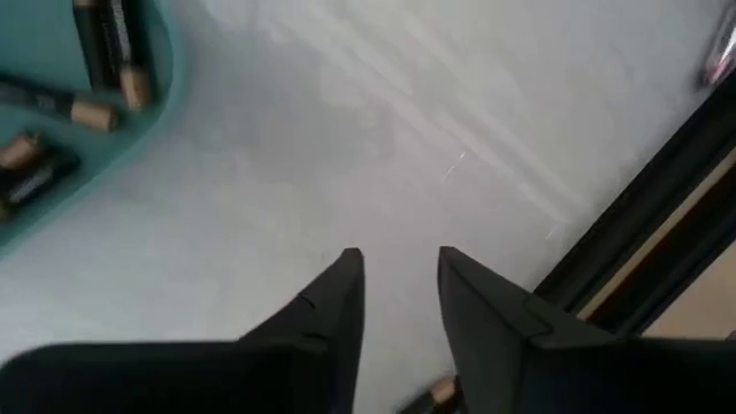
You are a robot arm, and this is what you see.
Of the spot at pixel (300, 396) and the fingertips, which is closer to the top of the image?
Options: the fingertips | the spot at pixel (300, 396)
the fingertips
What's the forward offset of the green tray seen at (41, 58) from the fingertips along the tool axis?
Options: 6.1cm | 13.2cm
6.1cm
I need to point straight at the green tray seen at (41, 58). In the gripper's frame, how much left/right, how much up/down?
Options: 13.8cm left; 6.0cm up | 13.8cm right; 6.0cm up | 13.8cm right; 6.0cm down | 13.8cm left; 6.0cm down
13.8cm left; 6.0cm up
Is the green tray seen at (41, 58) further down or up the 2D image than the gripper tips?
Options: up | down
up
